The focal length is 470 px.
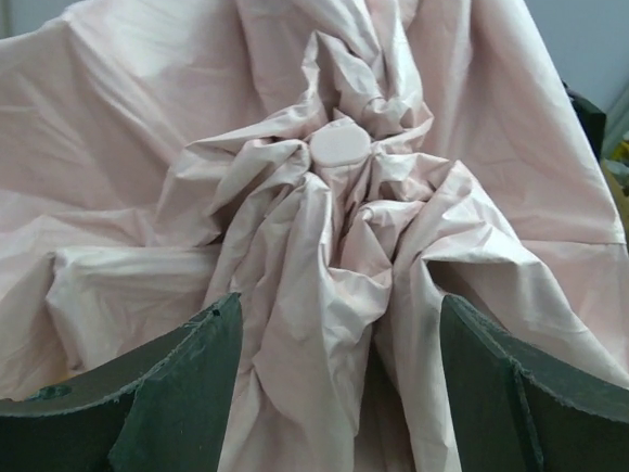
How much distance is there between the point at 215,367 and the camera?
11.6 centimetres

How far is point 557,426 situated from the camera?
0.065 meters

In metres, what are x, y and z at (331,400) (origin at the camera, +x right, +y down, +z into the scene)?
(0.006, 0.052, 0.147)

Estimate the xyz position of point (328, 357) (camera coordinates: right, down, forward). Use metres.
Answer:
(0.004, 0.038, 0.145)

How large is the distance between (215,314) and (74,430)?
0.066 metres

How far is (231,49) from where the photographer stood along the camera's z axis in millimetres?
259

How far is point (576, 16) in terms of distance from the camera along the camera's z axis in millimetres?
641

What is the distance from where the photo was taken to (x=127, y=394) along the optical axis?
7.3 centimetres

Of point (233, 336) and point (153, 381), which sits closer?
point (153, 381)

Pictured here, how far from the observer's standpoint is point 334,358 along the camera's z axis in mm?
145

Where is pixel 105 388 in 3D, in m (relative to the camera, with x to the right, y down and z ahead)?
(-0.034, 0.025, 0.077)

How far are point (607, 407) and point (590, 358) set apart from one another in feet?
0.315

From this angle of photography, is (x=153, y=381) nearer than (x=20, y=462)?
No

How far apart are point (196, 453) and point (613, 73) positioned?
0.796 metres

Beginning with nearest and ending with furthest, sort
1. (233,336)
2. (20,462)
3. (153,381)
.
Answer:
(20,462) < (153,381) < (233,336)

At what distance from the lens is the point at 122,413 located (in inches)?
2.71

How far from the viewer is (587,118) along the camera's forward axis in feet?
1.515

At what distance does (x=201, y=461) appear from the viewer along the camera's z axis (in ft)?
0.346

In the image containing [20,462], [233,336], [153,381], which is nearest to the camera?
[20,462]

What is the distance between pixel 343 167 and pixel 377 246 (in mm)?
33

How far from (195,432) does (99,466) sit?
0.041 m
